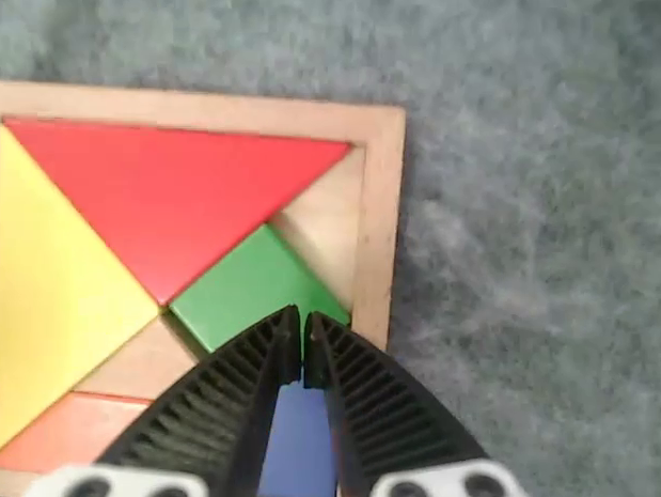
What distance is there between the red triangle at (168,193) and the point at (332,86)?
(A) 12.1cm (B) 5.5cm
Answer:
(B) 5.5cm
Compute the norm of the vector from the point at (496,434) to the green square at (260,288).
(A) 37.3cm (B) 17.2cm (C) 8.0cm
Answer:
(C) 8.0cm
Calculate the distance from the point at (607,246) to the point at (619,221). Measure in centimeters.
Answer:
0.7cm
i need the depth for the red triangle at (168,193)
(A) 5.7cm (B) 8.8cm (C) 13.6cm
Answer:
(C) 13.6cm
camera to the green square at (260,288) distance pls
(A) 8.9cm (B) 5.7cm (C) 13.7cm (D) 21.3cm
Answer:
(C) 13.7cm
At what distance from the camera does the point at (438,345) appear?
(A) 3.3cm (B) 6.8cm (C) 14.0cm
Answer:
(C) 14.0cm
